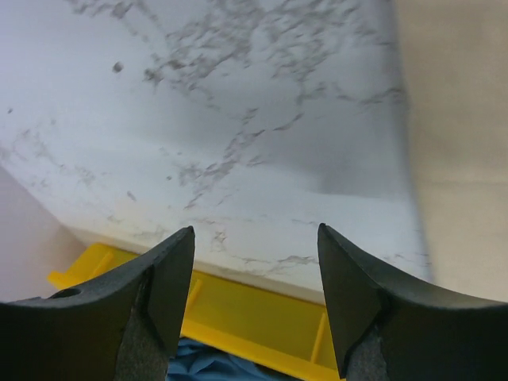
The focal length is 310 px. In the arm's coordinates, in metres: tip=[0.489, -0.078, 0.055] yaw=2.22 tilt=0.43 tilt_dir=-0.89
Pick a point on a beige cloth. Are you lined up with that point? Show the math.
Beige cloth: at (454, 40)
Where the gripper would land: (282, 178)
Offset right in the picture ≈ 0.050 m
Offset up in the picture ≈ 0.084 m
Picture right, in the arm's axes = (cos(yaw), sin(yaw)) = (cos(2.22), sin(2.22)) = (-0.605, 0.797)
Picture up, in the arm's axes = (-sin(yaw), cos(yaw)) = (-0.797, -0.605)
Move = offset right * picture right + offset up * picture up = 0.050 * (-0.605, 0.797) + 0.084 * (-0.797, -0.605) = (-0.097, -0.011) m
New position = tip + move = (0.489, -0.078) + (-0.097, -0.011) = (0.392, -0.089) m
Length of the move = sqrt((-0.097)^2 + (-0.011)^2) = 0.098 m
Lined up (within 0.02 m)? 0.098 >= 0.02, so no
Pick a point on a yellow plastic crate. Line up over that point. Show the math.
Yellow plastic crate: at (278, 331)
Where the gripper would land: (282, 178)
Offset right in the picture ≈ 0.018 m
Offset up in the picture ≈ -0.145 m
Picture right, in the arm's axes = (cos(yaw), sin(yaw)) = (cos(2.22), sin(2.22)) = (-0.605, 0.797)
Picture up, in the arm's axes = (-sin(yaw), cos(yaw)) = (-0.797, -0.605)
Move = offset right * picture right + offset up * picture up = 0.018 * (-0.605, 0.797) + (-0.145) * (-0.797, -0.605) = (0.105, 0.102) m
New position = tip + move = (0.489, -0.078) + (0.105, 0.102) = (0.594, 0.024) m
Length of the move = sqrt(0.105^2 + 0.102^2) = 0.146 m
Lined up to begin with (within 0.02 m)? 0.146 >= 0.02, so no
